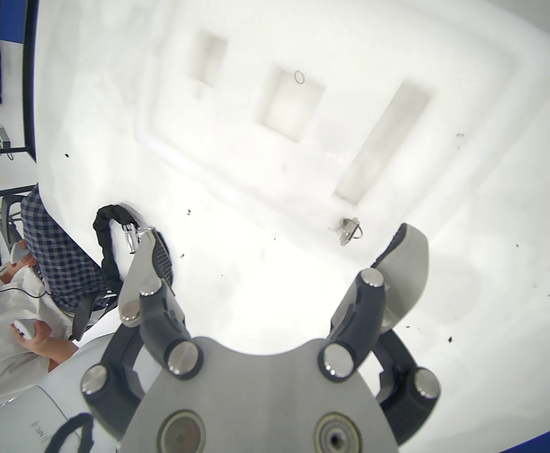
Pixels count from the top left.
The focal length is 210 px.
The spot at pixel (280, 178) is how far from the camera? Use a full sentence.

The estimated depth of the spot at pixel (280, 178) from the camera is 19.0 cm.

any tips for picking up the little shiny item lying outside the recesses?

Close the fingertips slowly and grip it lightly, since it's small and irregular and could slip out.

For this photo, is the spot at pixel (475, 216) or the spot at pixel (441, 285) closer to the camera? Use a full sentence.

Measured from the camera, the closer of the spot at pixel (475, 216) and the spot at pixel (441, 285) is the spot at pixel (475, 216).

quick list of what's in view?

gripper, white surface with recesses, small ring, small shiny item, black strap, person in checked clothing

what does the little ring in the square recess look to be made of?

It looks like thin metal wire, though it could be another material with a similar look.

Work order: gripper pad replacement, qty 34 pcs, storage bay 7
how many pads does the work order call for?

The work order calls for 34 pcs.

